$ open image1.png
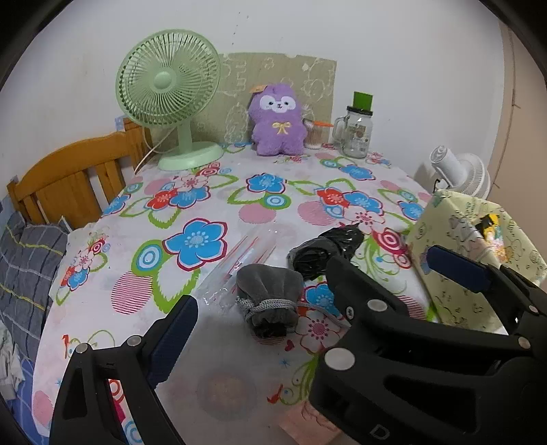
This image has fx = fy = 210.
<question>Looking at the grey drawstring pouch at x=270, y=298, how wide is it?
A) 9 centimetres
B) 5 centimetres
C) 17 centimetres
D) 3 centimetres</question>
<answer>B</answer>
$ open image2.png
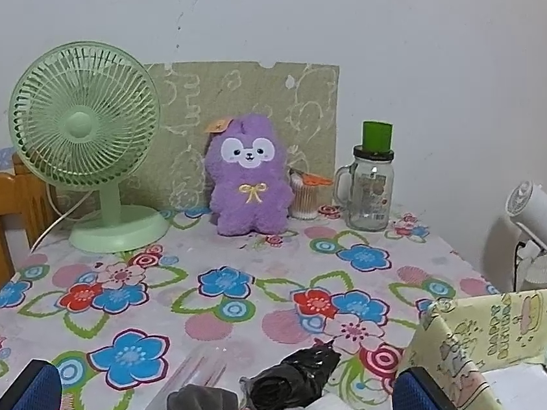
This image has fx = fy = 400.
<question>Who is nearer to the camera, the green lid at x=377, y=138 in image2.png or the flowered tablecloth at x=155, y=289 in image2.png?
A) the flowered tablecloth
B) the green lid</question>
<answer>A</answer>
